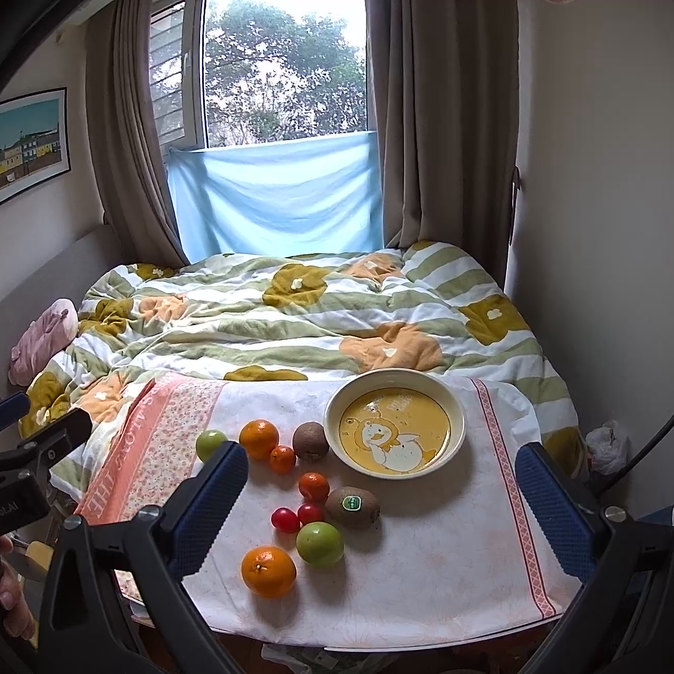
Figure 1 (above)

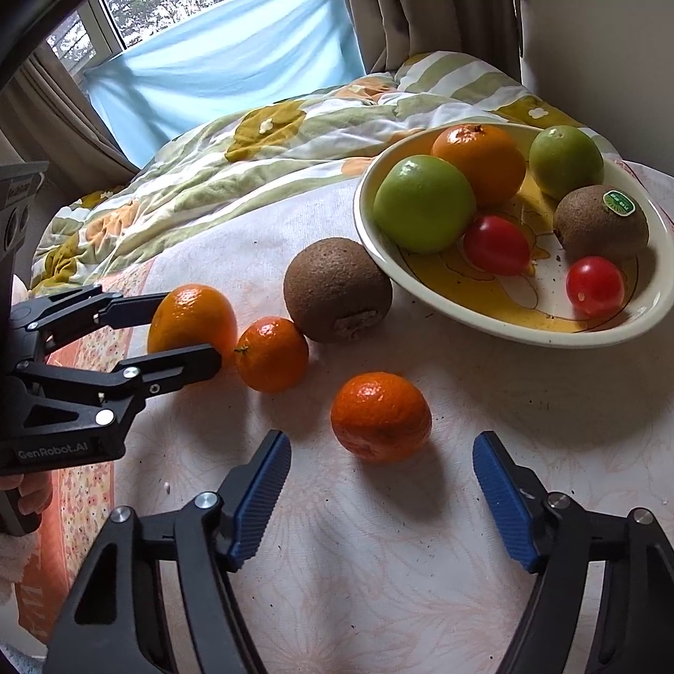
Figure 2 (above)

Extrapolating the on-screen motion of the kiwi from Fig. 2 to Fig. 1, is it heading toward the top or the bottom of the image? The bottom
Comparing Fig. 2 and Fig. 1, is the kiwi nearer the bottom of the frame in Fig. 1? Yes
